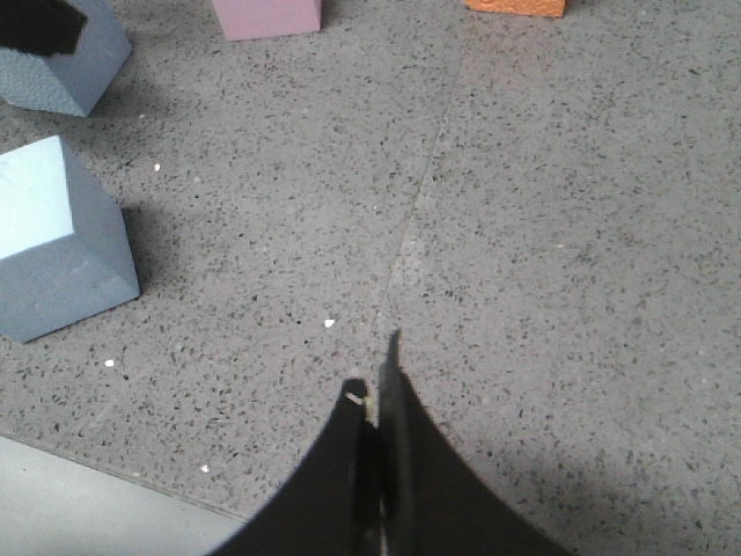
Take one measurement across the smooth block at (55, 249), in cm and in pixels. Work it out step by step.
Actual span ≈ 8.2 cm
Endpoints: (31, 145), (72, 322)
Span in the image = sqrt((72 - 31)^2 + (322 - 145)^2) = 182 px
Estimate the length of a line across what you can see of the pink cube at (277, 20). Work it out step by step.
Actual span ≈ 6.1 cm
Endpoints: (220, 20), (320, 20)
Span in the image = 320 - 220 = 100 px
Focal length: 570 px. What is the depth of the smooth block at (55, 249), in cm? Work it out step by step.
Depth = focal length * actual span / span in the image = 570 * 8.2 / 182 = 25.7 cm
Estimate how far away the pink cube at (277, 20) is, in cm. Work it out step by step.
Depth = focal length * actual span / span in the image = 570 * 6.1 / 100 = 34.8 cm
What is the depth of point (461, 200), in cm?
28.5
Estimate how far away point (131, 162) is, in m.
0.32
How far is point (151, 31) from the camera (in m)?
0.38
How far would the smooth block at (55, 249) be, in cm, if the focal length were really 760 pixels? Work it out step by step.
Depth = focal length * actual span / span in the image = 760 * 8.2 / 182 = 34.2 cm
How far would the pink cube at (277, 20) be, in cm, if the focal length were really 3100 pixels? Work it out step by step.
Depth = focal length * actual span / span in the image = 3100 * 6.1 / 100 = 189.1 cm
